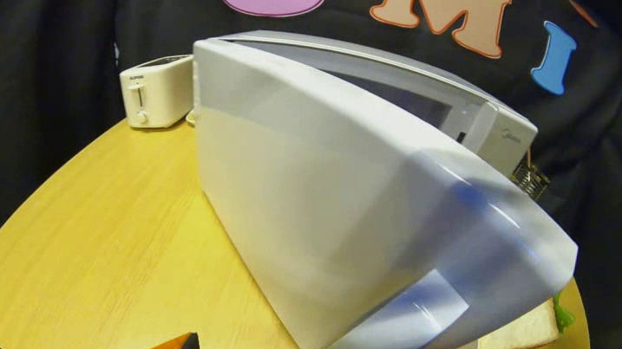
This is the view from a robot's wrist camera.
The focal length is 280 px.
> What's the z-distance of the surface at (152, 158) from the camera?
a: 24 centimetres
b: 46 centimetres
b
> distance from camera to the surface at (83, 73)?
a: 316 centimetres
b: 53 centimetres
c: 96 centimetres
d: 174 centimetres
b
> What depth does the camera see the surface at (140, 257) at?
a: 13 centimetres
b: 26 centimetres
b
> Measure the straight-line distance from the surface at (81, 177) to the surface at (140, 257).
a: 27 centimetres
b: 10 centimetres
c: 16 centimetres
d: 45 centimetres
a
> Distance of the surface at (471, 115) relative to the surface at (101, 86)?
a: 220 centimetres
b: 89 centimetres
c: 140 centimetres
b
